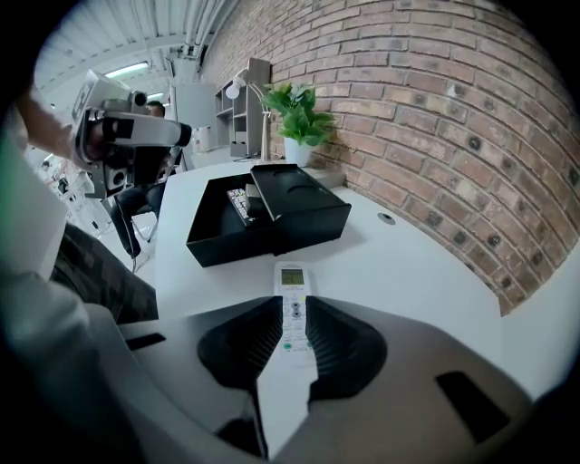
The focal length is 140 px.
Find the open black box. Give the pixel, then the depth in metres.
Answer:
(236, 247), 0.198 metres

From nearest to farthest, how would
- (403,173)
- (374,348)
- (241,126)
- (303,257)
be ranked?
1. (374,348)
2. (303,257)
3. (403,173)
4. (241,126)

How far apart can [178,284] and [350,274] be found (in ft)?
0.916

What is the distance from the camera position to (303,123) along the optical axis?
0.331m

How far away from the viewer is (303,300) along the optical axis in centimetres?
16.0

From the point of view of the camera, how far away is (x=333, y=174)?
0.452 metres

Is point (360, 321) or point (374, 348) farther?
point (360, 321)

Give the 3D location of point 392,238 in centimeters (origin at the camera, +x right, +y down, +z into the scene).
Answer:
(24.1, 1.9, 29.3)

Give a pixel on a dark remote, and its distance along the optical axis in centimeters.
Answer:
(241, 201), 29.7 centimeters

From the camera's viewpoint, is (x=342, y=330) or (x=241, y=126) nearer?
(x=342, y=330)

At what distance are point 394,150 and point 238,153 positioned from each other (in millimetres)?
880

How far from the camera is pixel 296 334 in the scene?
0.129m

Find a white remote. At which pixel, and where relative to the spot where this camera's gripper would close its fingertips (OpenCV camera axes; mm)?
(293, 284), offset (6, 18, 70)

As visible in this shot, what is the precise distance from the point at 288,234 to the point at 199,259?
0.145 m

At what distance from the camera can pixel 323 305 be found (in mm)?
92

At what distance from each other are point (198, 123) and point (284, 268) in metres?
2.000

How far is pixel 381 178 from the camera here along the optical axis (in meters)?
0.386

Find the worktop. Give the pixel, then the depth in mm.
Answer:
[407, 272], 220 mm

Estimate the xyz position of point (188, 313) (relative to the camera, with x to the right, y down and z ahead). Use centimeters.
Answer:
(-14.2, 11.1, 14.2)

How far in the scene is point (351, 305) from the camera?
86 mm

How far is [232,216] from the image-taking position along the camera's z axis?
0.305 m
